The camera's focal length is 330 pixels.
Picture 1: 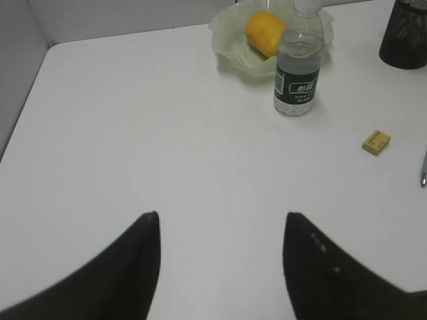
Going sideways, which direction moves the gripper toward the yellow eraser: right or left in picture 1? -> right
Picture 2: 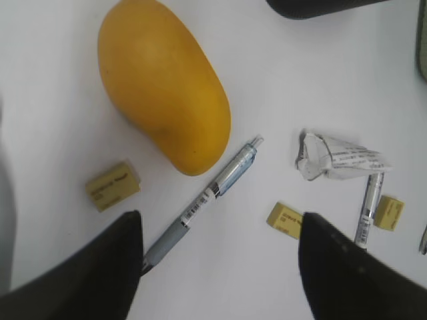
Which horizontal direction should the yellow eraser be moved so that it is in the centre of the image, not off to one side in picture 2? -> right
